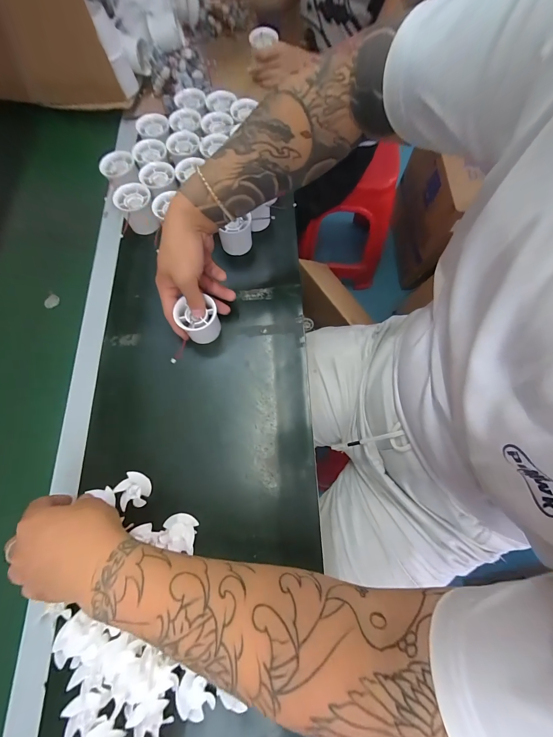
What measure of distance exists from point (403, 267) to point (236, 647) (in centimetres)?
128.1

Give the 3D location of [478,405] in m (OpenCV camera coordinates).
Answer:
(0.173, 0.032, 0.238)

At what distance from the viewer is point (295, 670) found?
0.18 meters

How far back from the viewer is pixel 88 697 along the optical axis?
0.924ft

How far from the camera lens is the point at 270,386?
15.46 inches

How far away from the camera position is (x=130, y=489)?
0.34 metres

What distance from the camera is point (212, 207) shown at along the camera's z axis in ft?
1.04

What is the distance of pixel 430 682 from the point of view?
16.6cm

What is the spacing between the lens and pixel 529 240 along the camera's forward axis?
0.20 meters

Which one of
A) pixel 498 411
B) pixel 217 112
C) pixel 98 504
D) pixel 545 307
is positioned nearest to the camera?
pixel 545 307

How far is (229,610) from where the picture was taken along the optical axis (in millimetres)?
203

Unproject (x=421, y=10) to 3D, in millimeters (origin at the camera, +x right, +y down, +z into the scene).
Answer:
(118, -292, 227)

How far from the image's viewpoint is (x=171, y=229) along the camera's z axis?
31.1 centimetres

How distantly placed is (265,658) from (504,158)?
1.359 ft

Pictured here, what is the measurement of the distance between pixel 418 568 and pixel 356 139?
1.895 ft

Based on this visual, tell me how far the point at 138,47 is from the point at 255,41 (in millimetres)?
234

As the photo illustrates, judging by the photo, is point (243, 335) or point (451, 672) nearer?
point (451, 672)

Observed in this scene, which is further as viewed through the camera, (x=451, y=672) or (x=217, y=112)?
(x=217, y=112)

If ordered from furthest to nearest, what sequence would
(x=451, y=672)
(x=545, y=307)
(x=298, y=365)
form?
(x=298, y=365) → (x=545, y=307) → (x=451, y=672)

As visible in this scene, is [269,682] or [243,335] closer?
[269,682]

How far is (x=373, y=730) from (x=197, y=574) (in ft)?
0.47

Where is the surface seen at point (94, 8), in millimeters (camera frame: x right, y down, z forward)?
(-287, -566, 437)

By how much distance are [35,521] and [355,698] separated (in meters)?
0.28
